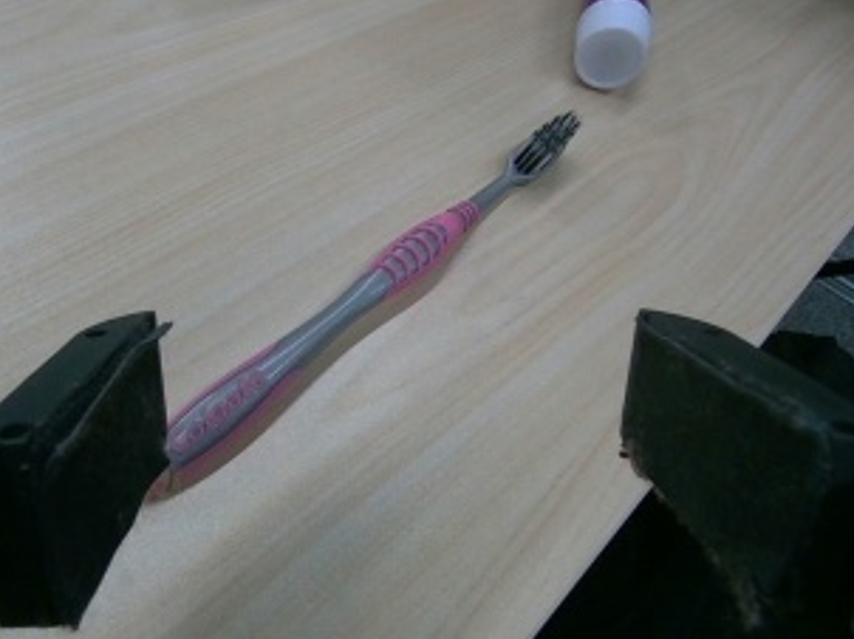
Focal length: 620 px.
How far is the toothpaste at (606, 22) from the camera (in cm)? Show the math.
True span ≈ 2.6 cm
Edges: (581, 19), (649, 28)
Span in pixels = √((649 − 581)² + (28 − 19)²) = 69 px
Distance from the camera = focal length × true span / span in pixels = 620 × 2.6 / 69 = 23.4 cm
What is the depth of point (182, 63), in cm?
23.3
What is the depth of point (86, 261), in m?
0.172
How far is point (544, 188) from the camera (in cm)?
21.7
